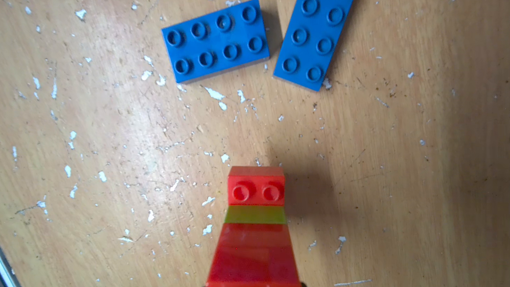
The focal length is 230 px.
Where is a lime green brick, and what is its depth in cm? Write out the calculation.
Location: (265, 215)
Endpoints: (227, 214), (285, 215)
Size in pixels = sqrt((285 - 227)^2 + (215 - 214)^2) = 58 px
True size ≈ 2.9 cm
Distance from the camera = focal length * true size / size in pixels = 230 * 2.9 / 58 = 11.5 cm
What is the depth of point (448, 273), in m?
0.197
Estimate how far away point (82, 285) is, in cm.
22.4
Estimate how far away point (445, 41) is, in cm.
15.5
